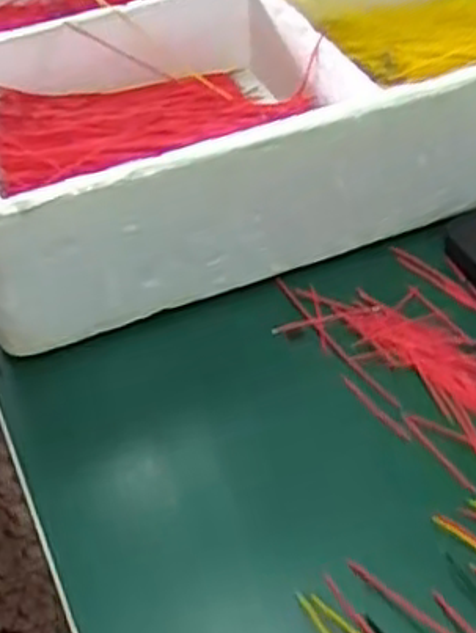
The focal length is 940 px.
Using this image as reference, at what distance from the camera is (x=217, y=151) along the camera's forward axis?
0.388 meters

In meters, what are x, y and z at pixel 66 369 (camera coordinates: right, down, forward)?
(-0.077, 0.024, 0.423)

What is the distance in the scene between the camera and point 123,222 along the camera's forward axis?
389mm

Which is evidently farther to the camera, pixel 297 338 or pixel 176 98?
pixel 176 98

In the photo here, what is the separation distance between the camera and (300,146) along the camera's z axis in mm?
398

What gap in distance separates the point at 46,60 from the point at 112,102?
0.042 metres

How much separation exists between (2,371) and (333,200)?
166 mm

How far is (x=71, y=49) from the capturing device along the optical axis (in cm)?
51.1

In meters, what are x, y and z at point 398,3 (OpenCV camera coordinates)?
(0.092, -0.179, 0.546)

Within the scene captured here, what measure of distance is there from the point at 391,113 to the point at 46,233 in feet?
0.507

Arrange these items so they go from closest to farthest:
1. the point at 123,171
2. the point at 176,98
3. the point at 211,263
the point at 123,171, the point at 211,263, the point at 176,98

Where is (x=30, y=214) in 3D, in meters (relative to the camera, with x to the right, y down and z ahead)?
(-0.081, -0.040, 0.371)

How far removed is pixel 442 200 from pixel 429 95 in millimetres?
63

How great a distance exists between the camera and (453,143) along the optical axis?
0.435 metres

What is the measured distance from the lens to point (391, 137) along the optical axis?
0.416m

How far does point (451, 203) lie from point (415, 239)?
0.024 m

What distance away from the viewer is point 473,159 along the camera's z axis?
448 millimetres

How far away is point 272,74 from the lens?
542 mm

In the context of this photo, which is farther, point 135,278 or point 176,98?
point 176,98

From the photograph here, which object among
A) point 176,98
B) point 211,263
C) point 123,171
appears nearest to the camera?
point 123,171

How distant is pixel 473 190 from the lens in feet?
1.510

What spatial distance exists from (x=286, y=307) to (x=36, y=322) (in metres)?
0.113
